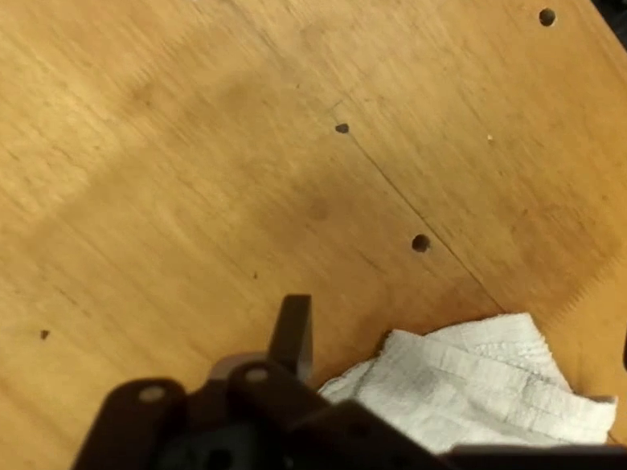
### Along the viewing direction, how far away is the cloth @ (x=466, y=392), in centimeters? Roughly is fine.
29 centimeters

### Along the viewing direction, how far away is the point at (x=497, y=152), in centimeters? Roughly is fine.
29 centimeters

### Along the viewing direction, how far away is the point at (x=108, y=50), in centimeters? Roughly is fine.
26 centimeters

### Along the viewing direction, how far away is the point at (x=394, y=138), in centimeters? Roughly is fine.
29 centimeters

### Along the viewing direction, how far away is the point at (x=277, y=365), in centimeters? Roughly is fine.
12 centimeters

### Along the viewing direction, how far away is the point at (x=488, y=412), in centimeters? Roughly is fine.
30 centimeters

